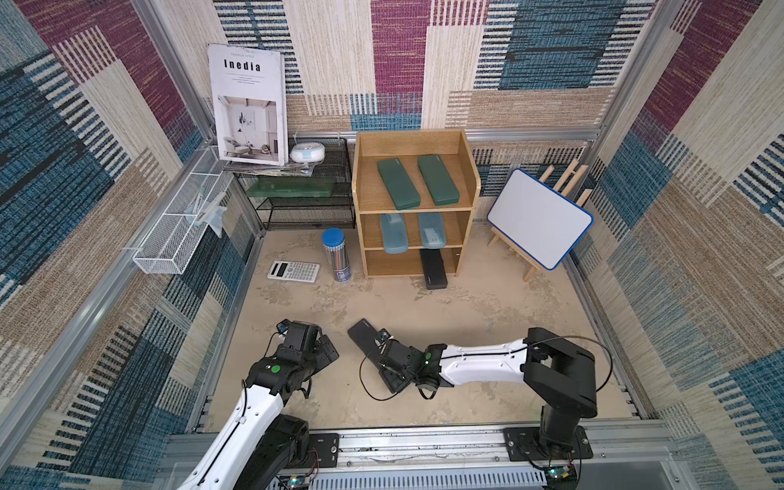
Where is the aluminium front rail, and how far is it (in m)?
(468, 459), 0.742 m
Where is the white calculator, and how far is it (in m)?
(278, 270), 1.085 m
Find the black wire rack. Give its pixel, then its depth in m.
(292, 212), 1.211 m
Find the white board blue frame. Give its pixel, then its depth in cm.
(553, 225), 89.2 cm
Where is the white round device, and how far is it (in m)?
(303, 152), 0.887 m
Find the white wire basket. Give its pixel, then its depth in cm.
(168, 249), 71.3 cm
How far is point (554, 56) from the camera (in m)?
0.807
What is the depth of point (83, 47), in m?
0.571
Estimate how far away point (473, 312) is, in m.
0.994
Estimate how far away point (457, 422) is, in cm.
79.3
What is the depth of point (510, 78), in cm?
84.8
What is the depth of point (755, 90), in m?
0.562
